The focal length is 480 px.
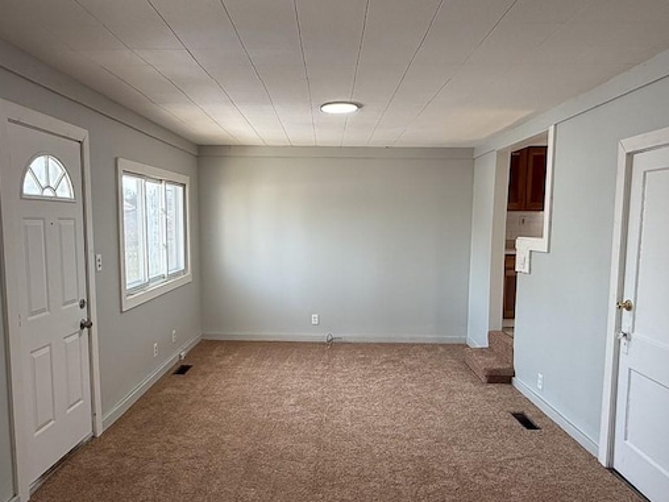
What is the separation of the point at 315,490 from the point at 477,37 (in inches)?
97.3

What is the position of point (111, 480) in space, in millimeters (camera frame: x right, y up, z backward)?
(-1301, -1335, -2686)

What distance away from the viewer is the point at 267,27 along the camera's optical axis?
2162 millimetres

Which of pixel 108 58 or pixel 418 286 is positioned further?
pixel 418 286

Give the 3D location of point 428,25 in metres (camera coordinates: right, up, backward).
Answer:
(0.40, 0.97, -2.16)

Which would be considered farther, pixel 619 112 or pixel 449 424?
pixel 449 424

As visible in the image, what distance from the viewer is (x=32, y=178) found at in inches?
102

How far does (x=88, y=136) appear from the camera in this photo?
320cm

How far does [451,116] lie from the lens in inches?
160

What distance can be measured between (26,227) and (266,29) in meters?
1.62

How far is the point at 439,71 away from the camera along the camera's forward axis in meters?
2.84

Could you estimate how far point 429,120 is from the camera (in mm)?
4219

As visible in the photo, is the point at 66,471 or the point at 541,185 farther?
the point at 541,185

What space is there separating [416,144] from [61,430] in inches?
175

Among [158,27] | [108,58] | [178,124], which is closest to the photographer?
[158,27]

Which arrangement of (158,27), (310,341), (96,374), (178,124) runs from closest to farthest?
(158,27) < (96,374) < (178,124) < (310,341)

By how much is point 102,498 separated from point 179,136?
3.66 m

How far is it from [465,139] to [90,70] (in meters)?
3.72

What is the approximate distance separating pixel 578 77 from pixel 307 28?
1.78m

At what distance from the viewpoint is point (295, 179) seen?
19.4 feet

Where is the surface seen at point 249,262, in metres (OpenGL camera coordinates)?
(-1.06, -0.15, -5.96)

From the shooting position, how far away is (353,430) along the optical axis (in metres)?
3.46

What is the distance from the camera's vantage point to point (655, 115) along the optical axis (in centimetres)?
268
